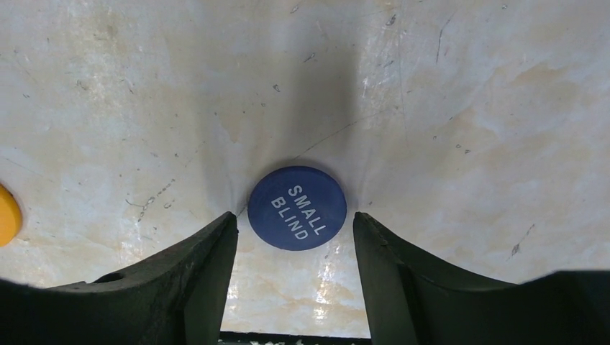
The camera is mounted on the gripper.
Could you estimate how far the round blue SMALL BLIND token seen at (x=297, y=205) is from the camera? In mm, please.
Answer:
~141 millimetres.
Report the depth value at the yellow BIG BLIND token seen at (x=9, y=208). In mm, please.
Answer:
~143 millimetres.
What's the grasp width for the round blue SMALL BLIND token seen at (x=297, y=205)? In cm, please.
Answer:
~4.5 centimetres.
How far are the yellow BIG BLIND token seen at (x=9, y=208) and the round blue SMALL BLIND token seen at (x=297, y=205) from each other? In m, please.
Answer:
~0.134 metres.
